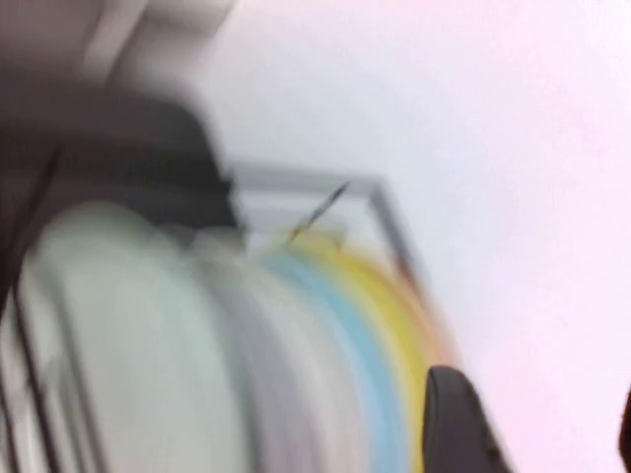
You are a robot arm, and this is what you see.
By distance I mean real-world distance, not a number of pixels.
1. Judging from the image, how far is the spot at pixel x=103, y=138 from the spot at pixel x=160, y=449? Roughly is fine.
About 29 cm.
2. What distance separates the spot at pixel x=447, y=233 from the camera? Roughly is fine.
About 48 cm.
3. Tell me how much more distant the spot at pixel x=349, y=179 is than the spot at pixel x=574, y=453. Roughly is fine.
About 11 cm.
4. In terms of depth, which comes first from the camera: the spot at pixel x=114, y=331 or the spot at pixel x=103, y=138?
The spot at pixel x=114, y=331.
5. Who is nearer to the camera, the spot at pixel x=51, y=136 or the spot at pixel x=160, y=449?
The spot at pixel x=160, y=449.
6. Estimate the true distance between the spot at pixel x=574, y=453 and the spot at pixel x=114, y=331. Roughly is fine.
About 33 cm.
